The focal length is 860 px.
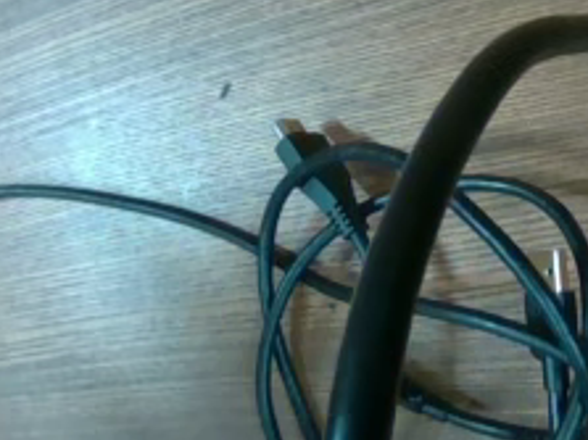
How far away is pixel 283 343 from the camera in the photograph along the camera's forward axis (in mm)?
326

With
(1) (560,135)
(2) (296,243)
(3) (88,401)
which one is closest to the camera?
(1) (560,135)

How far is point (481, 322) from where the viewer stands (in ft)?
0.904

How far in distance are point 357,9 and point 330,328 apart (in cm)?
11.9

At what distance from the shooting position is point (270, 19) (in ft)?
1.089

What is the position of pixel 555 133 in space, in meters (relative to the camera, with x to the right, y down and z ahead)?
(0.087, -0.029, 0.280)

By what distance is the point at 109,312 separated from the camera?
370mm

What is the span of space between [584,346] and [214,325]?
15.2cm

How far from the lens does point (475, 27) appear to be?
0.292 meters

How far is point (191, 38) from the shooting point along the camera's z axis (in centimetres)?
35.0

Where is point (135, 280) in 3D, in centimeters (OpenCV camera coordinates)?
(-6.6, 2.5, 36.3)

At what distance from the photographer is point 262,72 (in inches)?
13.14

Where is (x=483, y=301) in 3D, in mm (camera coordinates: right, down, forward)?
(66, 28, 291)

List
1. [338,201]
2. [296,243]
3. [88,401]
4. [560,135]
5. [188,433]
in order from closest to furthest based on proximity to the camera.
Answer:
[560,135], [338,201], [296,243], [188,433], [88,401]

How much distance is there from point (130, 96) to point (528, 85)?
0.168 metres

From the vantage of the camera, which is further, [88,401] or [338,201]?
[88,401]

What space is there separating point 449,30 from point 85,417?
0.736ft

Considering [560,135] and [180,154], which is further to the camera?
[180,154]

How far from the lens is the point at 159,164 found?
1.171ft

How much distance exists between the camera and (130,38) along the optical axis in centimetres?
36.5

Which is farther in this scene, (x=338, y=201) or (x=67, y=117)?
(x=67, y=117)

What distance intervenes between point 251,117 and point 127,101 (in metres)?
0.062

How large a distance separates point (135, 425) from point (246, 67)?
0.156 m
